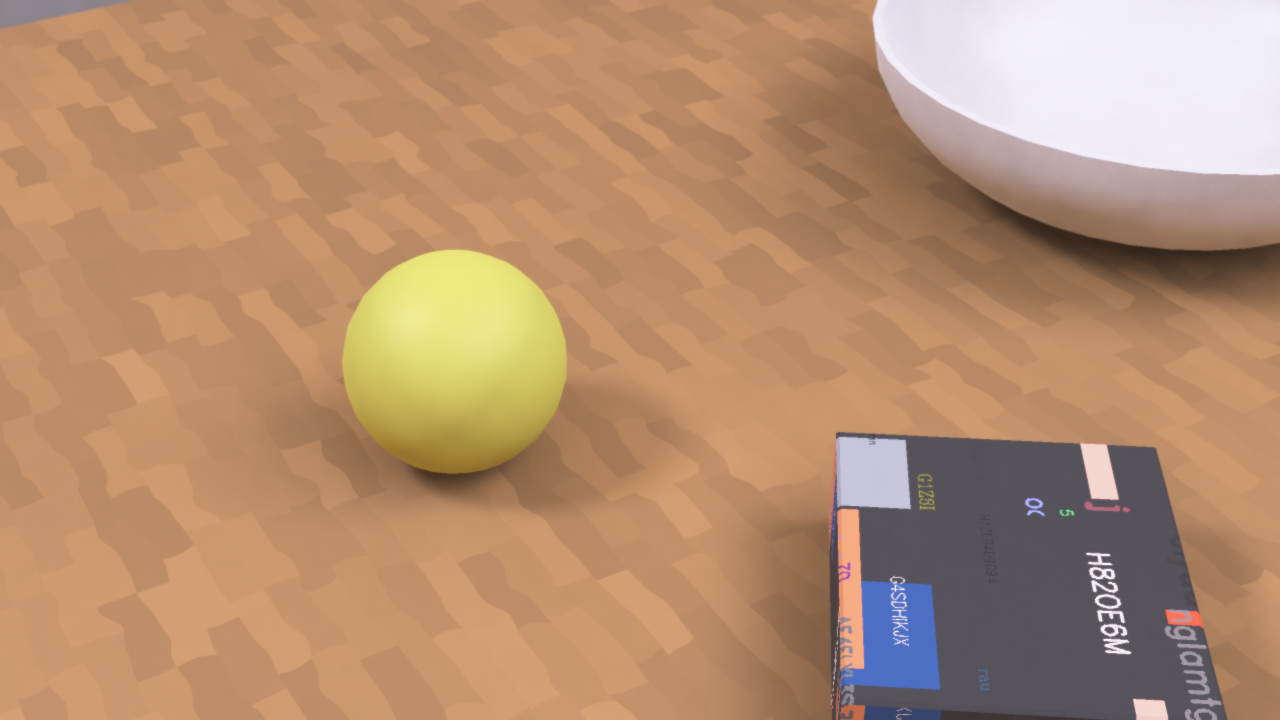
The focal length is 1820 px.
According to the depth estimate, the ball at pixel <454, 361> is 17.1 in from the camera.
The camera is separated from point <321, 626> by 16.6 in.
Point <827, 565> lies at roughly 17.4 in from the camera.
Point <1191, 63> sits 25.4 in from the camera.
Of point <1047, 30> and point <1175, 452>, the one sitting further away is point <1047, 30>.
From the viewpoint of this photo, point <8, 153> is 24.3 in away.
